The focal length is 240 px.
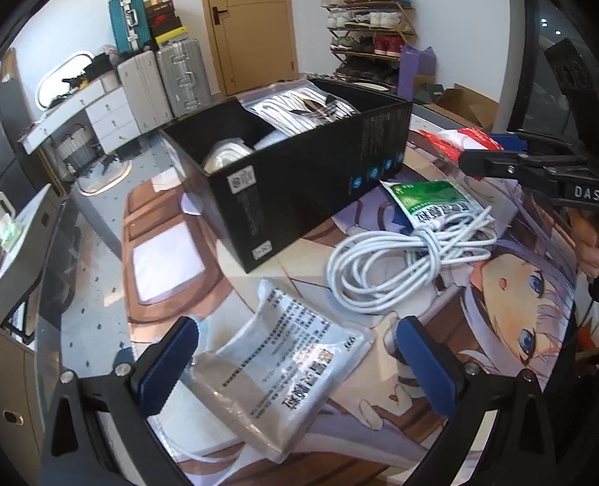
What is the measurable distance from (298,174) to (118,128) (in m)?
2.038

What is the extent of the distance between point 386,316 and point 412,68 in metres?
1.567

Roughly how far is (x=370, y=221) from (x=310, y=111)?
0.098 meters

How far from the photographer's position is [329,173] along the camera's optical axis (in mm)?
143

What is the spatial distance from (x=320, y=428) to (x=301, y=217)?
123mm

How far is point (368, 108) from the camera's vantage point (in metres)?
0.190

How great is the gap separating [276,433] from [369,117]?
0.187 metres

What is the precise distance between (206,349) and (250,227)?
0.241ft

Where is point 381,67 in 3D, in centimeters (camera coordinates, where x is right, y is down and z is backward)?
(60.1, -129.4, -130.8)

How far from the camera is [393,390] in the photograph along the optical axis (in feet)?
0.312

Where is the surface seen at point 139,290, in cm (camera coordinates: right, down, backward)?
(-11.9, 3.5, -14.4)

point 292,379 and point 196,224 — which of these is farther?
point 196,224

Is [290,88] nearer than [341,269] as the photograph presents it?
No

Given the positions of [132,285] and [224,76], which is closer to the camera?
[132,285]

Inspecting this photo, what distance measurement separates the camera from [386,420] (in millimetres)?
85

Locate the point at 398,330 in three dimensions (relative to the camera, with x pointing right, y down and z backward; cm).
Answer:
(4.8, 4.2, -10.3)

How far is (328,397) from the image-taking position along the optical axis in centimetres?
9.7

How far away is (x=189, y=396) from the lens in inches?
3.85

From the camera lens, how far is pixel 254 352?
0.339 ft

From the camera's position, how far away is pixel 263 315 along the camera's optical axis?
0.368ft

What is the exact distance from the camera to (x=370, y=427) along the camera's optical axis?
0.276 feet

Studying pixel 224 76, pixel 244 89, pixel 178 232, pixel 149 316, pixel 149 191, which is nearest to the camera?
pixel 149 316

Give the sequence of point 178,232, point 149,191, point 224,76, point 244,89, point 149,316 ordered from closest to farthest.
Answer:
point 149,316
point 178,232
point 149,191
point 224,76
point 244,89
